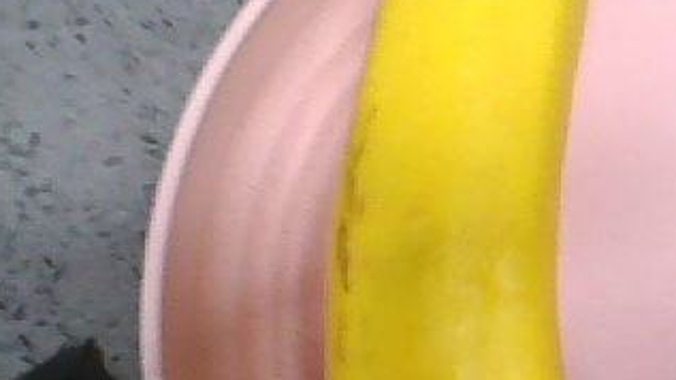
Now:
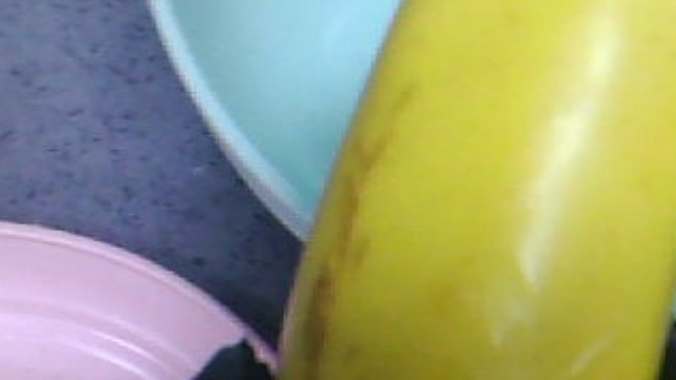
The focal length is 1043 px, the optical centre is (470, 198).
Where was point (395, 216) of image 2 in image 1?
moved
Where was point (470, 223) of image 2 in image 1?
moved
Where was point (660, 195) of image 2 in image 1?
moved
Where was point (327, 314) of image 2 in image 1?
moved
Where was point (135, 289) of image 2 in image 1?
out of view
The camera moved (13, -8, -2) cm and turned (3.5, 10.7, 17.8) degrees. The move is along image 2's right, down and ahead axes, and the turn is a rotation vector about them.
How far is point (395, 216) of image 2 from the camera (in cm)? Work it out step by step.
Same point in image 1: it moved, so can't triangulate
Depth ≈ 9.5 cm
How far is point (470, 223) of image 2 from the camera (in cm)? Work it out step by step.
Same point in image 1: it moved, so can't triangulate
Depth ≈ 9.3 cm
